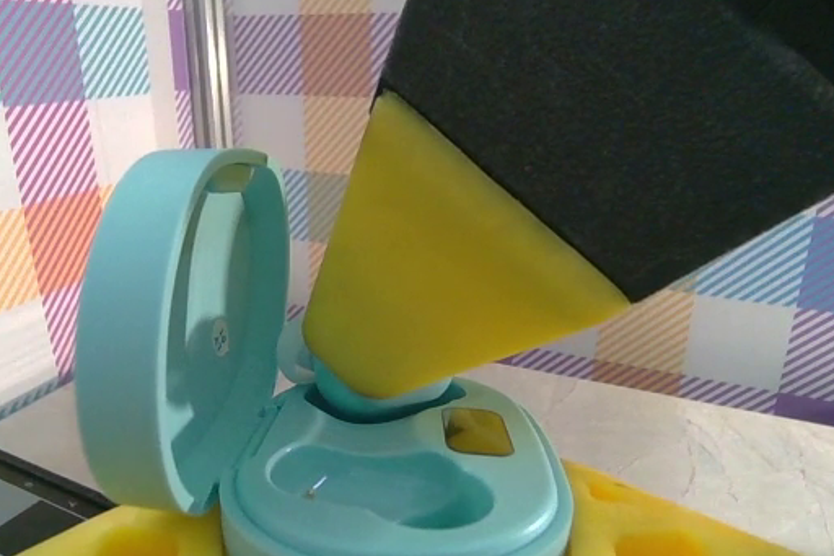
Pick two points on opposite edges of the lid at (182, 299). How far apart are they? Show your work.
Actual span ≈ 4.2 cm
Edge pixels: (162, 508), (198, 151)
Apparent span = √((198 − 162)² + (508 − 151)²) = 359 px
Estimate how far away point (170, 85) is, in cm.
73.1
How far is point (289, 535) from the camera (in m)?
0.068
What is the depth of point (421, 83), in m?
0.063
